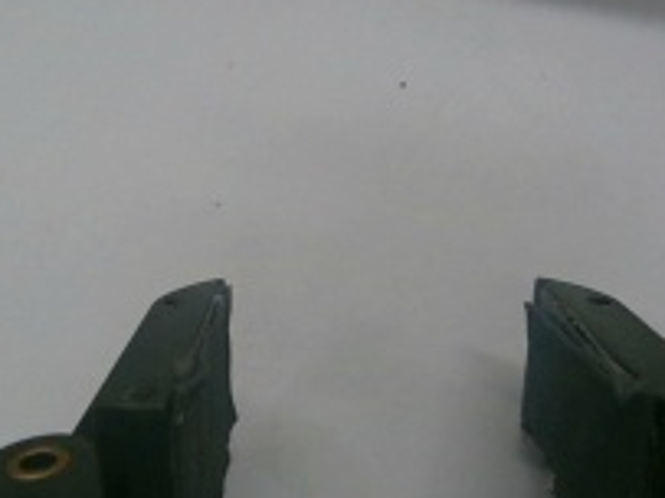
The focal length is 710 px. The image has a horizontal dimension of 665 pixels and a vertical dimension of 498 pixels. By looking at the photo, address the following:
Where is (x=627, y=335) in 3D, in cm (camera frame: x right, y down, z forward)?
(3.3, 1.0, 7.9)

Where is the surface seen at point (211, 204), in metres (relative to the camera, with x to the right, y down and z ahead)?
(-0.024, -0.009, 0.145)

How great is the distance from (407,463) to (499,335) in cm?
2.6

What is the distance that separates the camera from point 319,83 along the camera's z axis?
0.533 ft

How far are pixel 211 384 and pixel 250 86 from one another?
0.098 meters

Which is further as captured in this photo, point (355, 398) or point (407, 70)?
point (407, 70)

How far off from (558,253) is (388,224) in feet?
0.103

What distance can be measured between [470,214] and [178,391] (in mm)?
81

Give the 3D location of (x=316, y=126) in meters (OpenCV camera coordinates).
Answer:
(-0.003, -0.026, 0.155)

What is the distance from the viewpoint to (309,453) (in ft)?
0.366

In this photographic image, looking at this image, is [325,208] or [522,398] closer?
[522,398]

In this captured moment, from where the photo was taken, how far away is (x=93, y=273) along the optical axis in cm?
13.8

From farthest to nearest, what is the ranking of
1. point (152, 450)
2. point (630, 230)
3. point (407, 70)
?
1. point (407, 70)
2. point (630, 230)
3. point (152, 450)

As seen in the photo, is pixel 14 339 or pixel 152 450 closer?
pixel 152 450

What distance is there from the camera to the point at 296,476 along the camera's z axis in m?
0.110

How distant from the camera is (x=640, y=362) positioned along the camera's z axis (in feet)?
0.240

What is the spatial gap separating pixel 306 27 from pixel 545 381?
115 millimetres

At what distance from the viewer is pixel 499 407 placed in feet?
0.368

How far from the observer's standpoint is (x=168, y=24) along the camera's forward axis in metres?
0.182

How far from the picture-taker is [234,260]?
0.446ft

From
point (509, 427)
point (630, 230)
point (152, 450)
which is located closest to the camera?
point (152, 450)

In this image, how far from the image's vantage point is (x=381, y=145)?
14.9cm

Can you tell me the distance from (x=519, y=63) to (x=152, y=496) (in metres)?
0.126
